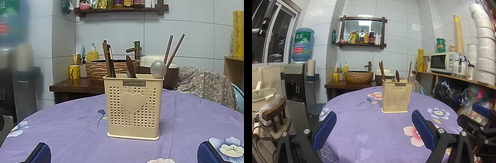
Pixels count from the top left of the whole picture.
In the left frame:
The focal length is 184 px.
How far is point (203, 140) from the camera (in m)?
0.428
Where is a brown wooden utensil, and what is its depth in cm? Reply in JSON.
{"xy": [130, 67], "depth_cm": 43.1}
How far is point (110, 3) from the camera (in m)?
1.354
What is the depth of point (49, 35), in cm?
114.2
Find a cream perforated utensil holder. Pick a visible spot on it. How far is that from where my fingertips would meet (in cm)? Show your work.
Where the fingertips would meet: at (125, 141), depth ≈ 12.9 cm
Cream perforated utensil holder: at (133, 106), depth ≈ 43.1 cm
Ahead = object depth - fingertip depth = 43.1 - 12.9 = 30.2 cm
Right of the fingertips ≈ 2.1 cm
Down from the fingertips ≈ -0.1 cm
Total distance = sqrt(ahead^2 + right^2 + down^2) = sqrt(30.2^2 + 2.1^2 + (-0.1)^2) = 30.3 cm
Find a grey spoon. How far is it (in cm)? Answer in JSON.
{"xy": [158, 68], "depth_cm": 39.5}
